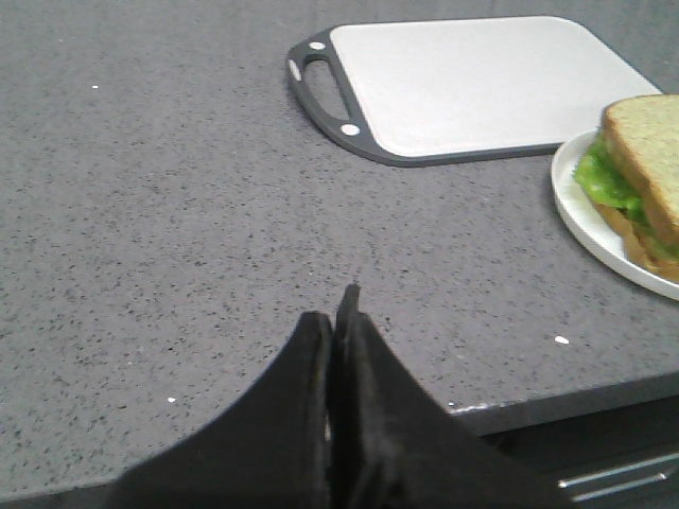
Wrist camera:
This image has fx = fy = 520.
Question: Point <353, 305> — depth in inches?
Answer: Its depth is about 4.6 inches.

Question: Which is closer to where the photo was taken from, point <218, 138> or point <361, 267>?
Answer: Looks like point <361, 267>.

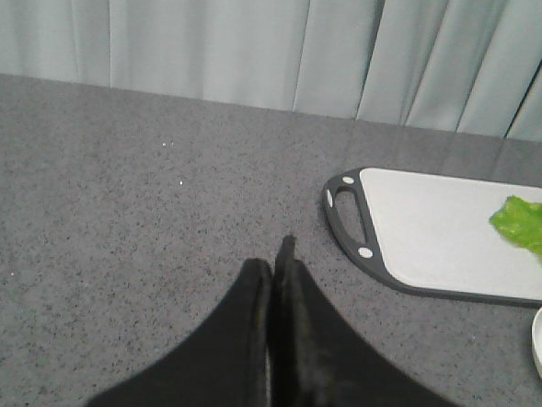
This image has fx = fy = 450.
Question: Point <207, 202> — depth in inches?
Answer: Its depth is about 21.0 inches.

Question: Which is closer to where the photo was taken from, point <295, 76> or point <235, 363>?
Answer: Looks like point <235, 363>.

